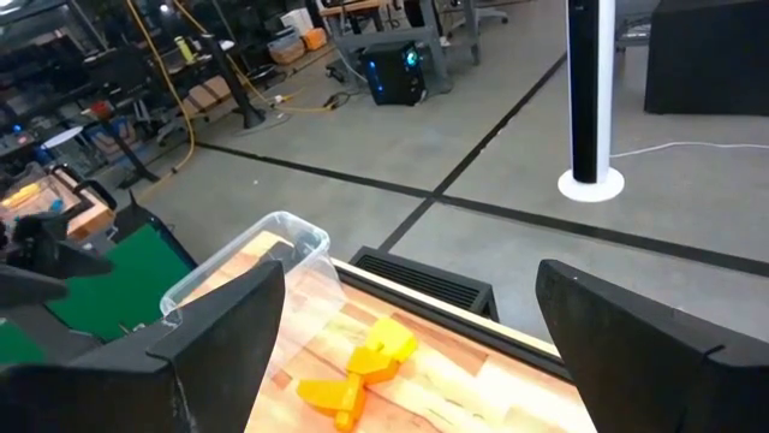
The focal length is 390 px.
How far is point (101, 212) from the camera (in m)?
1.35
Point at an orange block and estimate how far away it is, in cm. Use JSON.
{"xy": [369, 365], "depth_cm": 55.4}
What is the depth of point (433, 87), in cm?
352.0
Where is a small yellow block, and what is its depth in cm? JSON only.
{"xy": [391, 340], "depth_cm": 57.3}
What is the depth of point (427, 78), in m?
3.61
